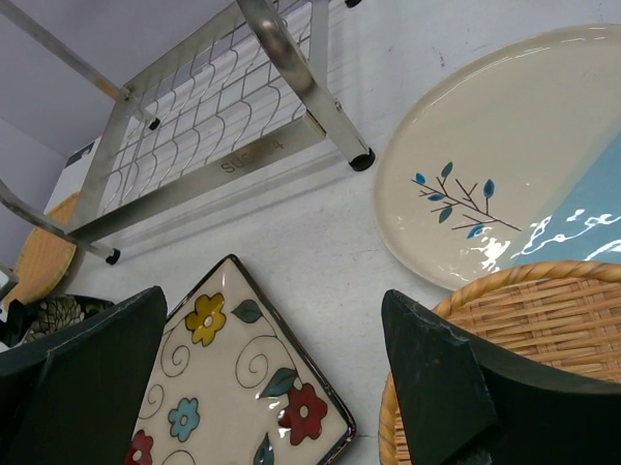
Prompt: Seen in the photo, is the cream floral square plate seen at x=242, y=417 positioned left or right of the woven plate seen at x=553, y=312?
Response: left

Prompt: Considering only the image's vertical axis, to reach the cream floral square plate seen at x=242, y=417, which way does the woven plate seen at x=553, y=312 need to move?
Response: down

